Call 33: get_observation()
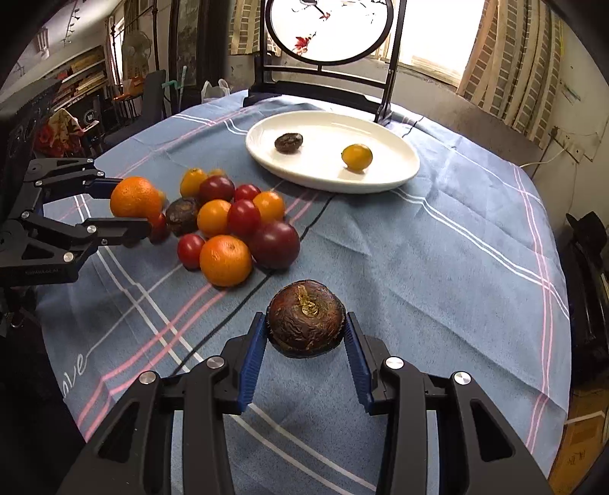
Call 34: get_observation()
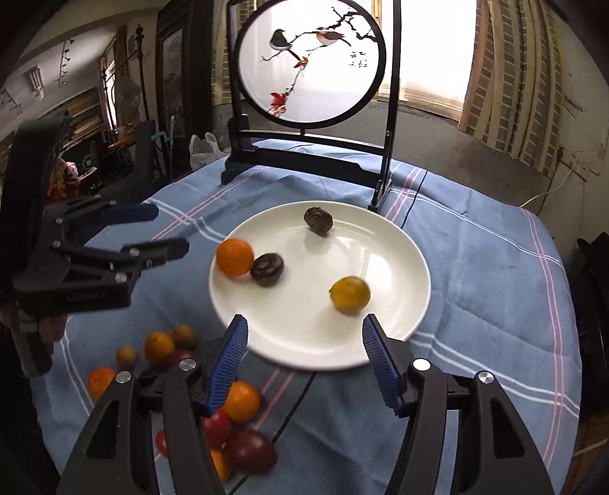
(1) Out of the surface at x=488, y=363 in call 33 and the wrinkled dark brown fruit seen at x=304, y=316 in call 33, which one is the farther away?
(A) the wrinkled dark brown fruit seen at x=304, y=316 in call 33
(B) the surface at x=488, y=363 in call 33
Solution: (B) the surface at x=488, y=363 in call 33
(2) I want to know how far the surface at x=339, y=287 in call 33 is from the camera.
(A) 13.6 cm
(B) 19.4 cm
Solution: (B) 19.4 cm
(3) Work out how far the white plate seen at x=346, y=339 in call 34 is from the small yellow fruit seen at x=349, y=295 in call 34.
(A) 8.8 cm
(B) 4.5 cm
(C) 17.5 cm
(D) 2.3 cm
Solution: (B) 4.5 cm
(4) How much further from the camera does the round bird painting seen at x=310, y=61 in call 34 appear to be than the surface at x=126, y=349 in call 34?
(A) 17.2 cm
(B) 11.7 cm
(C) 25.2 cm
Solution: (B) 11.7 cm
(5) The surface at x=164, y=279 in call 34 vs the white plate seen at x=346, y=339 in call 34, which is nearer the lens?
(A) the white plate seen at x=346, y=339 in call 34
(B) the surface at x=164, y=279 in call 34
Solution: (A) the white plate seen at x=346, y=339 in call 34
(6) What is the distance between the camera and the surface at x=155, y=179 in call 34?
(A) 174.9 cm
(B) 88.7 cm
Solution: (A) 174.9 cm
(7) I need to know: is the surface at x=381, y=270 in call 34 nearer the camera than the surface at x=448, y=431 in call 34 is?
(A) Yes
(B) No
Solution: (B) No
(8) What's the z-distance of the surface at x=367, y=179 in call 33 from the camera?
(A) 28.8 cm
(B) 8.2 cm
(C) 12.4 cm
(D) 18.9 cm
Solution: (A) 28.8 cm
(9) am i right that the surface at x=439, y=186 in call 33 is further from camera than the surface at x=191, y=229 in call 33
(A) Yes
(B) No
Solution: (A) Yes
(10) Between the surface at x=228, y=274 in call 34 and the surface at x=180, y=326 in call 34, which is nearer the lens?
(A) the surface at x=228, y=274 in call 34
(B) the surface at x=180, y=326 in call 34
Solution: (B) the surface at x=180, y=326 in call 34
